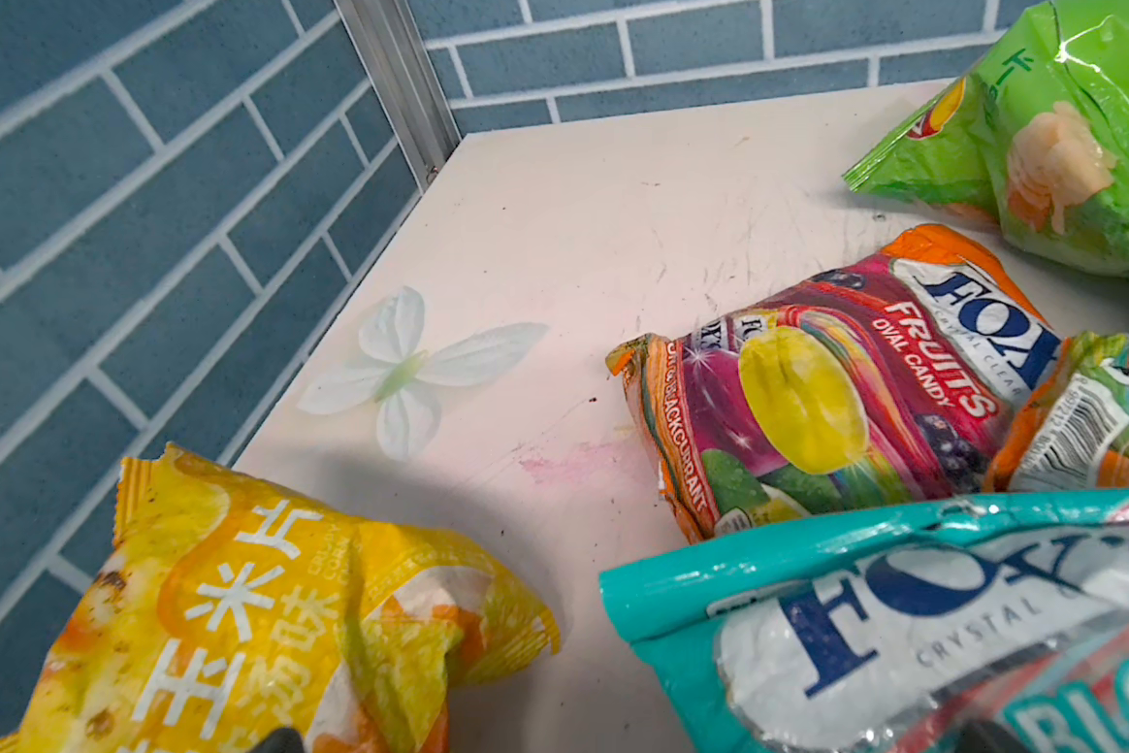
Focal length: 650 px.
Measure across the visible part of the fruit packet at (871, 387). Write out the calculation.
Real span ≈ 12.8 cm
Edge pixels: (661, 471), (1043, 320)
Span in the image = sqrt((1043 - 661)^2 + (471 - 320)^2) = 411 px
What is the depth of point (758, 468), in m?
0.17
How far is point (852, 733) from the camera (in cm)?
9.5
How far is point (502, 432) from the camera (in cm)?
25.6
